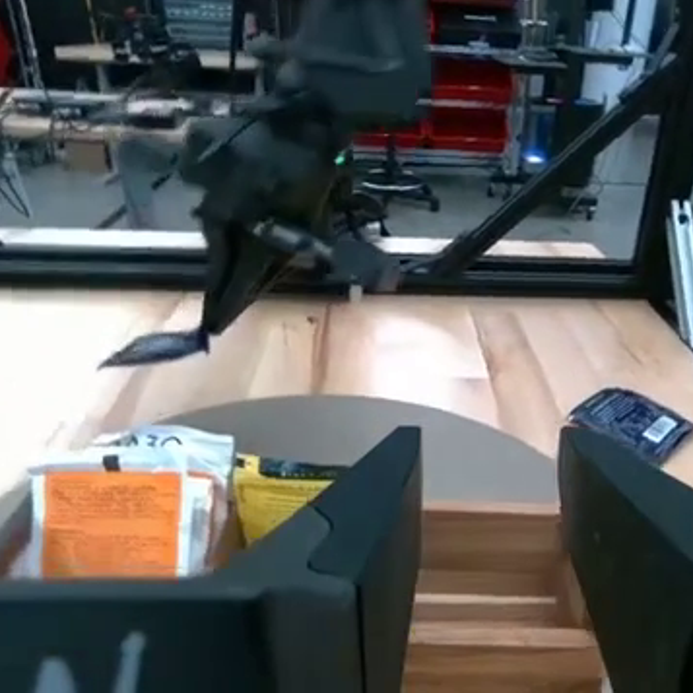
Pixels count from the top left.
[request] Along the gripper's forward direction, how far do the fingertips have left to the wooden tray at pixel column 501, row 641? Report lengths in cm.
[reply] 8.6
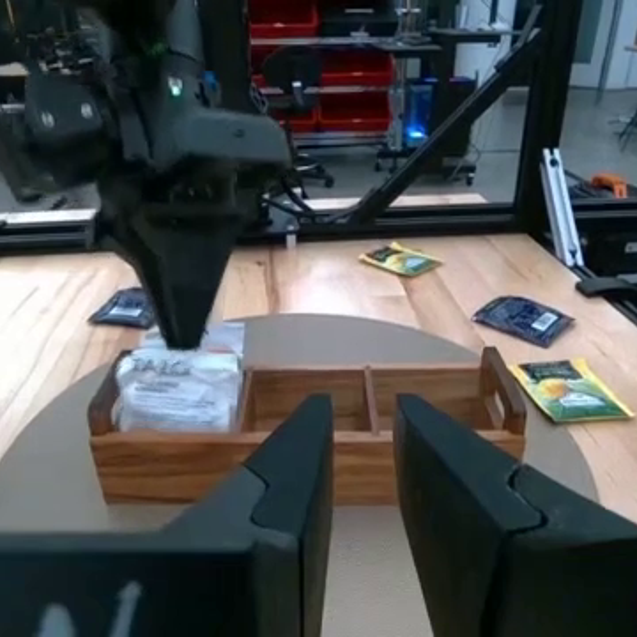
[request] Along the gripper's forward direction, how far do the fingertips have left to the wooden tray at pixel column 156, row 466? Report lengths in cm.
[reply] 18.0
